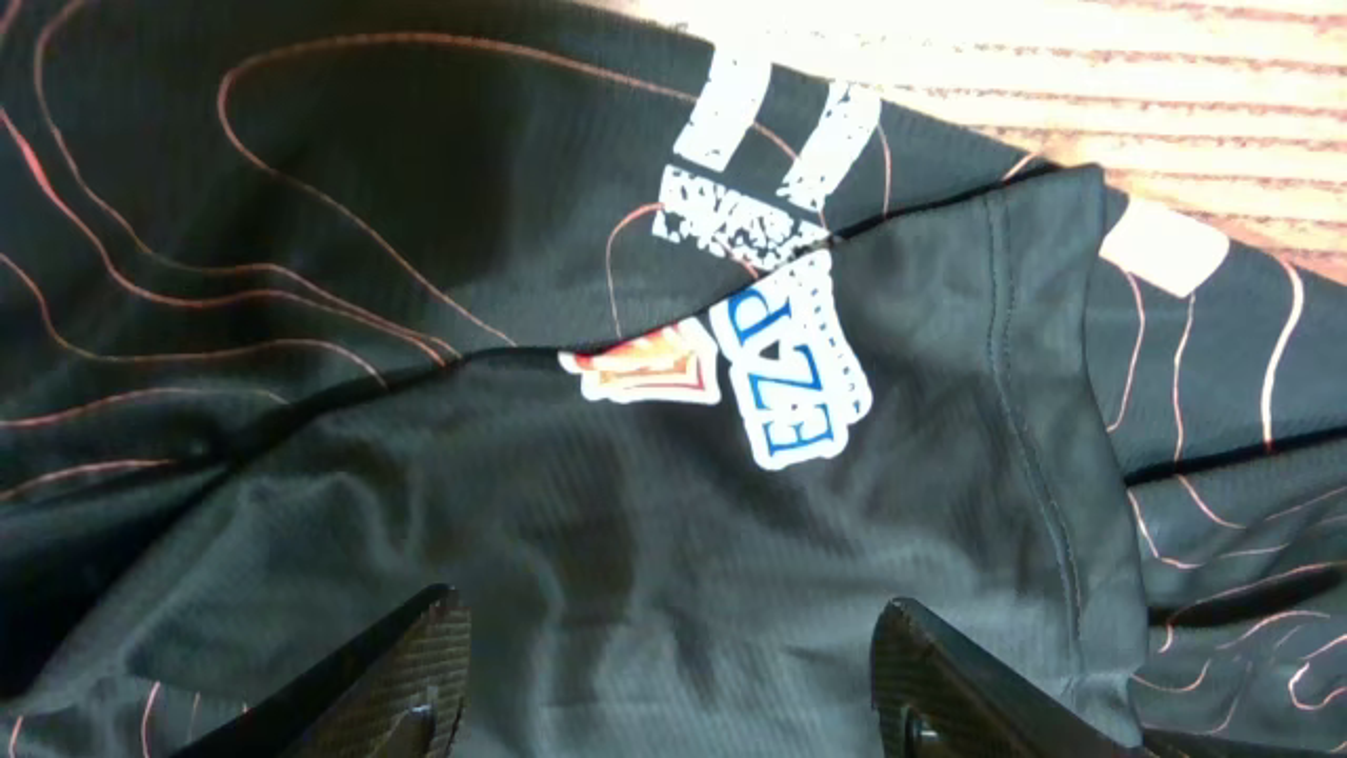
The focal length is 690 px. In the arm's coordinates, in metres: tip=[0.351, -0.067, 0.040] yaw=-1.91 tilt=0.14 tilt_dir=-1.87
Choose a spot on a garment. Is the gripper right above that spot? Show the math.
Garment: pixel (363, 203)
Going straight down, the gripper lands at: (636, 436)
Offset right in the image ≈ -0.045 m
Offset up in the image ≈ 0.049 m
Image right, in the arm's axes = (cos(yaw), sin(yaw)) = (cos(-1.91), sin(-1.91)) = (-0.333, -0.943)
Image up, in the arm's axes = (-sin(yaw), cos(yaw)) = (0.943, -0.333)
Move = offset right × image right + offset up × image up = -0.045 × (-0.333, -0.943) + 0.049 × (0.943, -0.333) = (0.061, 0.026) m
Target = tip + move = (0.351, -0.067) + (0.061, 0.026) = (0.412, -0.041) m
Distance to move = √(0.061² + 0.026²) = 0.066 m
Lined up (within 0.02 m)? 0.066 ≥ 0.02, so no
